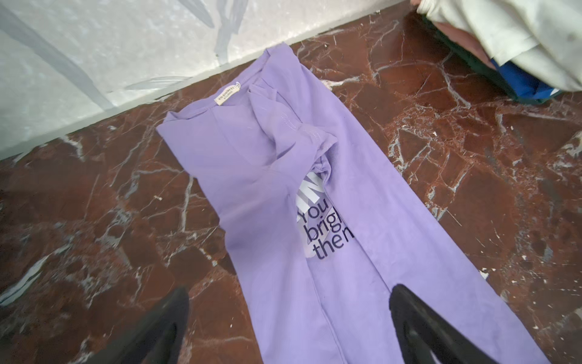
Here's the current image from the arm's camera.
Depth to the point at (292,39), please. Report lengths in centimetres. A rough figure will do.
36 centimeters
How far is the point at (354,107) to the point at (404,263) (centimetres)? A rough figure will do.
20 centimeters
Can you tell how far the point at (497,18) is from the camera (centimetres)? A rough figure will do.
23 centimeters
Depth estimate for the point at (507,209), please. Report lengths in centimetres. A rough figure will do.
24 centimeters
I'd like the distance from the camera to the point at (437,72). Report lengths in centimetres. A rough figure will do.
31 centimeters
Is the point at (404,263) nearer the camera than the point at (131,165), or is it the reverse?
The point at (404,263)
